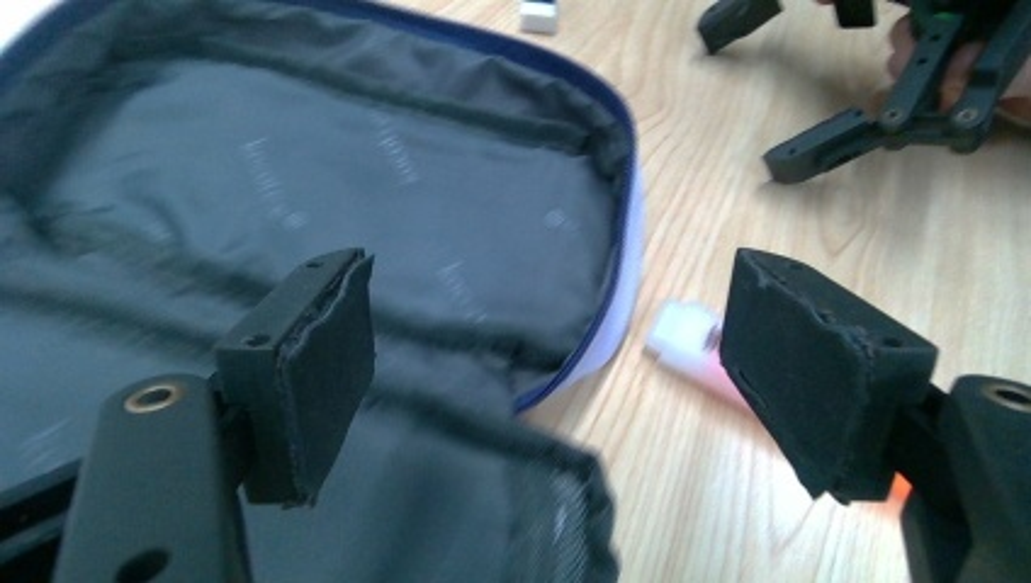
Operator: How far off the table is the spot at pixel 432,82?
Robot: 0.7 inches
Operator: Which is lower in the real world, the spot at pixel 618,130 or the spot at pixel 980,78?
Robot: The spot at pixel 618,130
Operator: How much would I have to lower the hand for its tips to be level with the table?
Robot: 2.9 inches
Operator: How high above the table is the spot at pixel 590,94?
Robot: 1.4 inches
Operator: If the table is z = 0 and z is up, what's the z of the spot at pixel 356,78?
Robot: 0.7 inches
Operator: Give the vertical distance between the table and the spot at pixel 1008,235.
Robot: 0.0 inches
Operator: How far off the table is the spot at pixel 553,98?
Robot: 1.0 inches
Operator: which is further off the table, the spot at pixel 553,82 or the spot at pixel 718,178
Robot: The spot at pixel 553,82
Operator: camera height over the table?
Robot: 6.7 inches
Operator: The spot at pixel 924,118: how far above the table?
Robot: 1.9 inches
